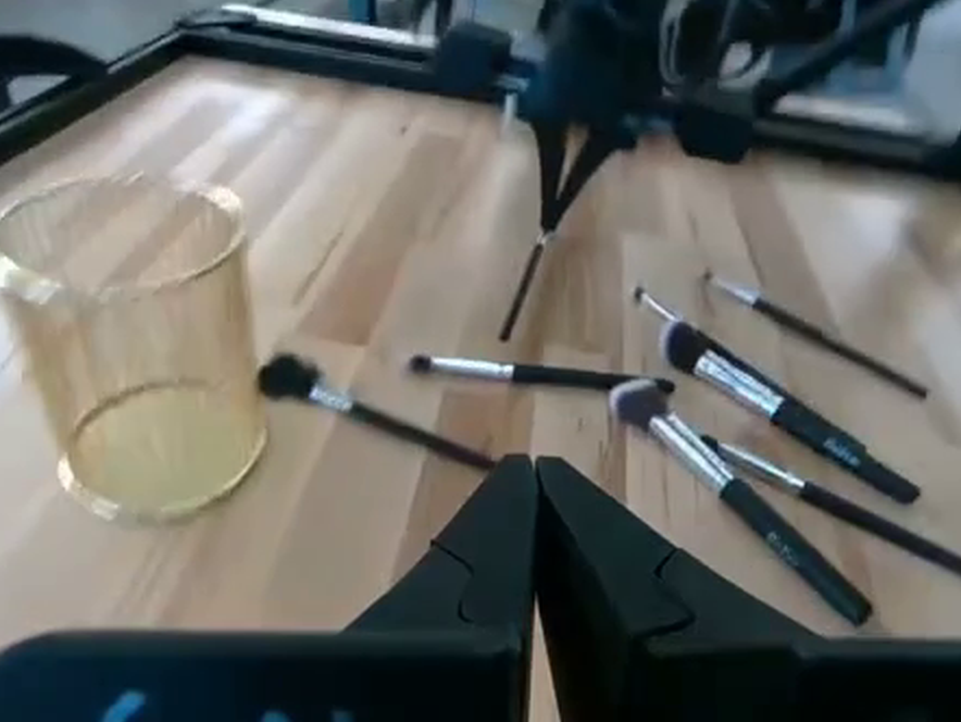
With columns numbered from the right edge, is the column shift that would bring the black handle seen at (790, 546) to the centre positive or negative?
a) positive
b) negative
a
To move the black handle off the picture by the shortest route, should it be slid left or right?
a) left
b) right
b
